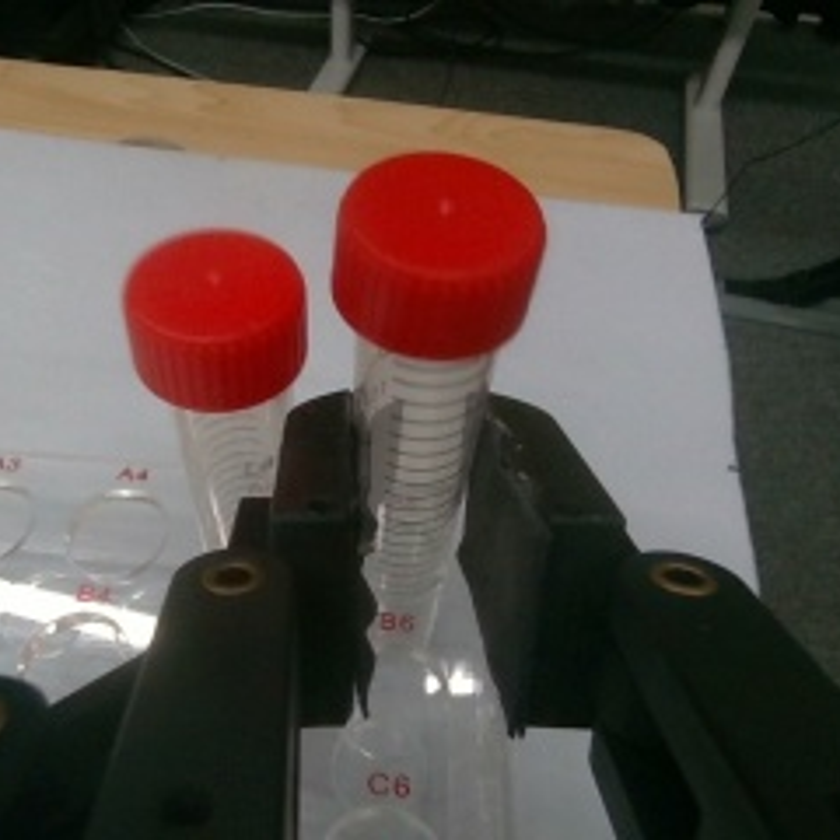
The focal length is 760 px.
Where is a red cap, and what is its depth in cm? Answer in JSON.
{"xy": [439, 253], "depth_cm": 6.0}
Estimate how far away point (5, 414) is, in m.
0.238
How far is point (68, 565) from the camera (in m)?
0.128
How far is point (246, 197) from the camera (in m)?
0.311
